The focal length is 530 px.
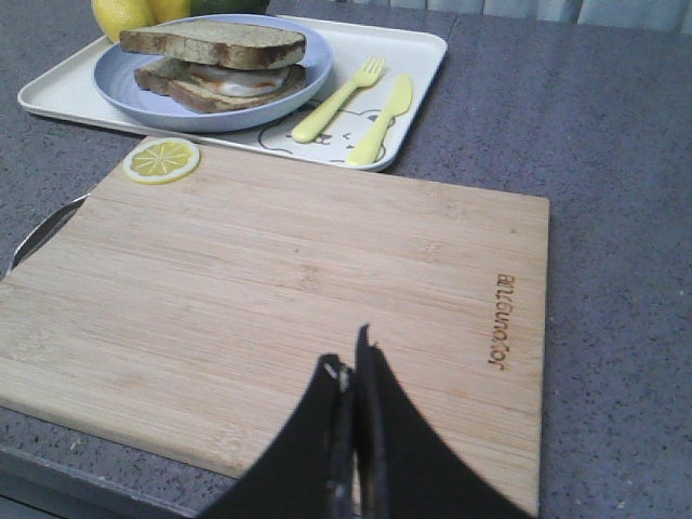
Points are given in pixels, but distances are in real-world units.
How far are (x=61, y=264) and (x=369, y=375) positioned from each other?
12.35 inches

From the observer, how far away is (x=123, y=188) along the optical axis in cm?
40.4

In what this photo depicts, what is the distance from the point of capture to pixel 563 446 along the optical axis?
0.272 m

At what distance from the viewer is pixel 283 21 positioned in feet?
1.907

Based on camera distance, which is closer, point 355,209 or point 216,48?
point 355,209

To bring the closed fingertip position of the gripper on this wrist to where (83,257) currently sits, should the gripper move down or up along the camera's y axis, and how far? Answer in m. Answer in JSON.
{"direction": "up", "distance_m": 0.025}

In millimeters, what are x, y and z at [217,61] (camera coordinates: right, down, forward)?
(-104, -156, 449)

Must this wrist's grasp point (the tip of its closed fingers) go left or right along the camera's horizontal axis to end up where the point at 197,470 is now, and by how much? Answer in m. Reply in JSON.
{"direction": "left", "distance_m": 0.075}

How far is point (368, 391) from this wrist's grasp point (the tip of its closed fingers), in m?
0.025

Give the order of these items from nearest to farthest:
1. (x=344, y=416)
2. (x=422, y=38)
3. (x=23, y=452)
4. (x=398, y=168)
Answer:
(x=344, y=416) < (x=23, y=452) < (x=398, y=168) < (x=422, y=38)

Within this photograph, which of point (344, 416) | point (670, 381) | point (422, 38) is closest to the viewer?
point (344, 416)

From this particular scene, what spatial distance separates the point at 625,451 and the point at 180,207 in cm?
31.5

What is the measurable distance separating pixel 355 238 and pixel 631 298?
0.590ft

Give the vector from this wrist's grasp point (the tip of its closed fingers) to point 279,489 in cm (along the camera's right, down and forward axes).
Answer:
(-1.1, -0.2, -4.9)

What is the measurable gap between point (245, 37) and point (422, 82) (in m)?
0.180

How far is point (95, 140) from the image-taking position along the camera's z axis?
484 mm

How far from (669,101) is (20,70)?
67.1 centimetres

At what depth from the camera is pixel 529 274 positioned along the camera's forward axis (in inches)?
13.13

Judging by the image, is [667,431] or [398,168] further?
[398,168]

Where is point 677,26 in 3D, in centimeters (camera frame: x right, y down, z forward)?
(39.0, -25.7, 62.4)

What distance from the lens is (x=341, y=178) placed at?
0.408 metres

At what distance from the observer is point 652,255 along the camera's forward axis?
0.367 meters

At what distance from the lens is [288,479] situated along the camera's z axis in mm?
69

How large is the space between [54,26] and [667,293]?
0.722 m

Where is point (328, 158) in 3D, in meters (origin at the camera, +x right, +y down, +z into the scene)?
(-0.012, -0.075, 0.452)

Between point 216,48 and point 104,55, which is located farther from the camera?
point 104,55

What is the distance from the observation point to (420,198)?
38.8 cm
